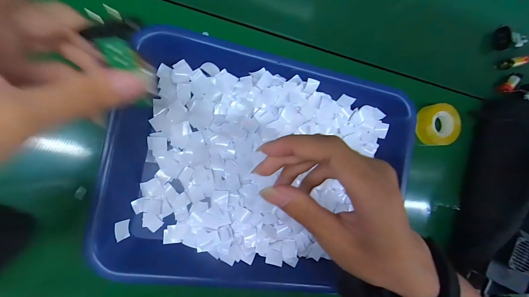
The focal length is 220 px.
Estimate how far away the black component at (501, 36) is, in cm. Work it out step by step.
Endpoints: (501, 26), (501, 50)
Actual size ~ 3.6 cm
Apparent size = 50 - 26 = 24 px
Depth = focal length * actual size / apparent size = 220 * 3.6 / 24 = 33.0 cm
